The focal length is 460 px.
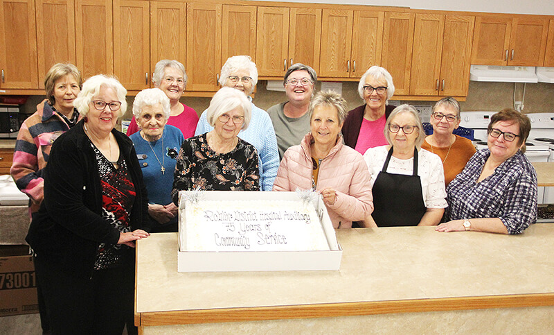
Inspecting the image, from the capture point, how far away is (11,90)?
4.13 m

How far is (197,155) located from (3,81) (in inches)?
119

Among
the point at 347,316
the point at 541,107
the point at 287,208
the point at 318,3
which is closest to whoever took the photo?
the point at 347,316

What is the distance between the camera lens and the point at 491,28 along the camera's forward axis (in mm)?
4832

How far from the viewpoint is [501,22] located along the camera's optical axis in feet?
15.9

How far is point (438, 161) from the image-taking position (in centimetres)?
224

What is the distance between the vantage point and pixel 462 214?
86.7 inches

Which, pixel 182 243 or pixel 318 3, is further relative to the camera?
pixel 318 3

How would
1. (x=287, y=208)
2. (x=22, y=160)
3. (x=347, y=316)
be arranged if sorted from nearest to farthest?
(x=347, y=316) → (x=287, y=208) → (x=22, y=160)

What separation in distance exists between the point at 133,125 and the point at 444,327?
1.95 metres

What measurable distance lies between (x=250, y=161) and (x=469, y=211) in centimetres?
105

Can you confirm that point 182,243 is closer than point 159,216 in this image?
Yes

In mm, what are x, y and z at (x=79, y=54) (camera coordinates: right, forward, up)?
(-1779, 4172, 1015)

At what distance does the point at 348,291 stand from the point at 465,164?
53.5 inches

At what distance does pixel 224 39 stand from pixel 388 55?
1665 millimetres

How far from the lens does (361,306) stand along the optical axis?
1.42 m

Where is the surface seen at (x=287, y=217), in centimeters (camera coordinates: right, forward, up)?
(4, 172, -18)

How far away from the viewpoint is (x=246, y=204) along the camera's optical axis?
69.6 inches

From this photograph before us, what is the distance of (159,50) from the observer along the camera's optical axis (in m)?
4.30

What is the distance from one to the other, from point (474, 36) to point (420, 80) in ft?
2.35

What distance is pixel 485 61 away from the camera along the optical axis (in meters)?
4.90

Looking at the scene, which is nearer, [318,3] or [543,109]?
[318,3]

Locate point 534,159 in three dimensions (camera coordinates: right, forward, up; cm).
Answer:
(265, 477, 8)
